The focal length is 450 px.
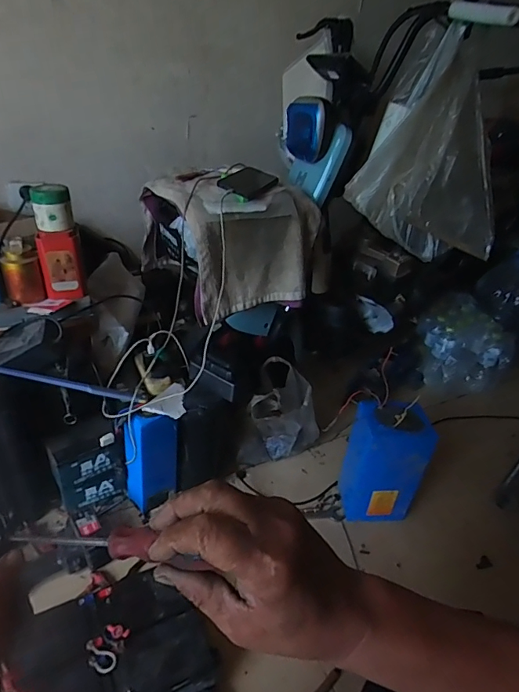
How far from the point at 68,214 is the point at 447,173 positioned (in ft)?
2.57

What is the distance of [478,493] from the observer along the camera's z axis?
1246mm

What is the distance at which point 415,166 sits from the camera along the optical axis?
2.972 feet

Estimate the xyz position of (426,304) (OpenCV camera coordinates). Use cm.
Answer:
(57.7, -14.2, 154.7)

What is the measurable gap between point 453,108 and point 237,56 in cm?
58.7

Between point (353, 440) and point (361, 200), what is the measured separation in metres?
0.55

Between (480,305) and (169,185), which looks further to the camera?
(480,305)

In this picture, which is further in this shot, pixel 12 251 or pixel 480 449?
pixel 480 449

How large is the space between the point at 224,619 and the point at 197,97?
124.0 cm

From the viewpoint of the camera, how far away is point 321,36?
1.09m

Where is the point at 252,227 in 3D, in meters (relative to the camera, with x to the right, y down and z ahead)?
(-0.015, -0.238, 0.905)

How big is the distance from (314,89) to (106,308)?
29.29 inches

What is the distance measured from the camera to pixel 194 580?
0.30m

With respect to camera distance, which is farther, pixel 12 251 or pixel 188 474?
pixel 188 474

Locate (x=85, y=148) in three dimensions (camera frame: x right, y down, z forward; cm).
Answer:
(-45.5, -51.6, 117.4)

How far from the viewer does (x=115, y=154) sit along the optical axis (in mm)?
1211

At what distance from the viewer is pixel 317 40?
3.614ft

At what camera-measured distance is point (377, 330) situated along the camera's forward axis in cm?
125.1

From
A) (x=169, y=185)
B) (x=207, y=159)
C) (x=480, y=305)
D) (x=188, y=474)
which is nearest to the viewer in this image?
(x=169, y=185)

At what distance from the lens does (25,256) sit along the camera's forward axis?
93.5cm

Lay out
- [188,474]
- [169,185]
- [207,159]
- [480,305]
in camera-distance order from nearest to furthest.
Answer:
[169,185], [188,474], [207,159], [480,305]

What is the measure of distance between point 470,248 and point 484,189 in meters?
0.13

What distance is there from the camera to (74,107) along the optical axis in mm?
1117
